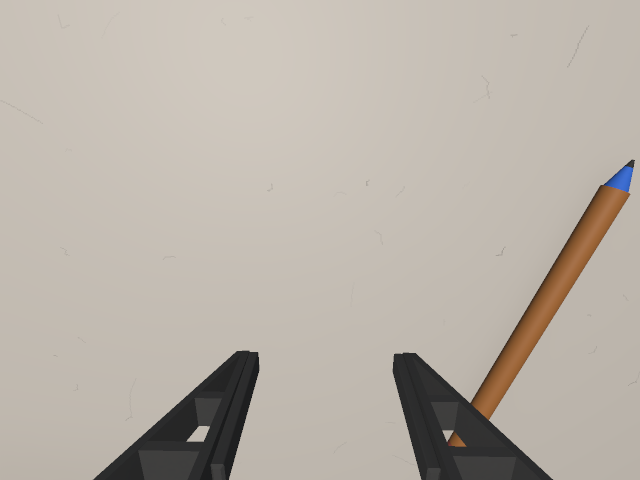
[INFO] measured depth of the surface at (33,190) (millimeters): 101
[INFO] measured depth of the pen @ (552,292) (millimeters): 102
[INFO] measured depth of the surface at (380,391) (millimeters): 121
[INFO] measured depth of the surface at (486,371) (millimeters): 118
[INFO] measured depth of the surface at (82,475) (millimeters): 132
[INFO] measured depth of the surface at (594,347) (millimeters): 115
